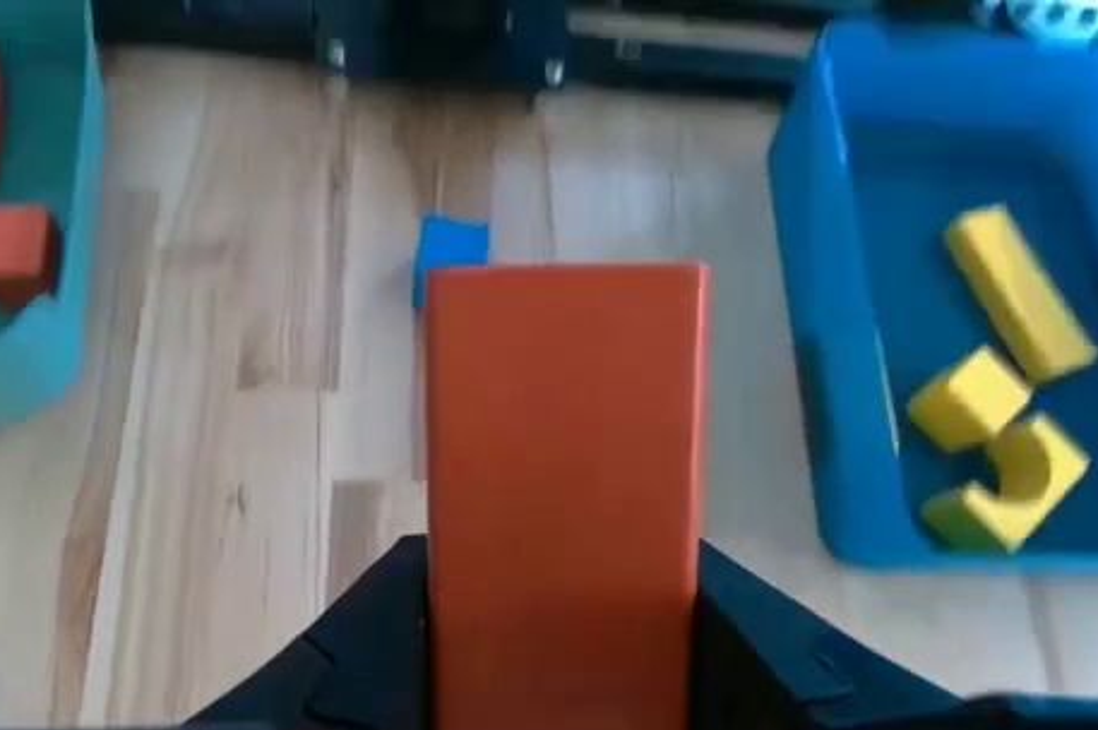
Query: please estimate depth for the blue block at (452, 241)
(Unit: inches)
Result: Depth: 13.3 in.
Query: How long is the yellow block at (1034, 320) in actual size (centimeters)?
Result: Around 9.2 cm long.
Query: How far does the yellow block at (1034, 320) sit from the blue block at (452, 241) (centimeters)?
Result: They're about 28.7 cm apart.
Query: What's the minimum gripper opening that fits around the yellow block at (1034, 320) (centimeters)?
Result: I'd say 3.4 cm.
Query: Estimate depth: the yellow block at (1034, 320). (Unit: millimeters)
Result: The yellow block at (1034, 320) sits about 377 mm away.
